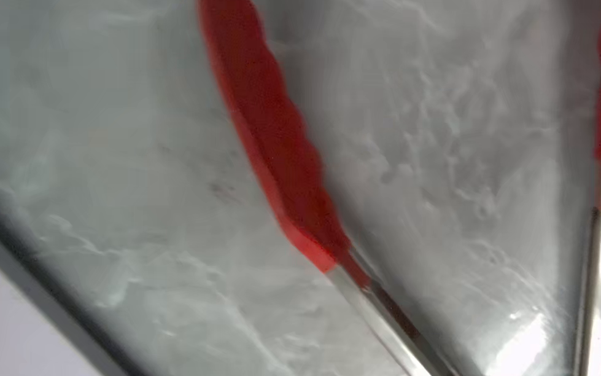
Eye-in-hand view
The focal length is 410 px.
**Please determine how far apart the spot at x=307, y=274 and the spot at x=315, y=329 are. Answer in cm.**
2.3 cm

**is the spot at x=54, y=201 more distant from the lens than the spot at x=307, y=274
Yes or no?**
yes

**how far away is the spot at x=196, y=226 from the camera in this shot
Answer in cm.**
18.1 cm

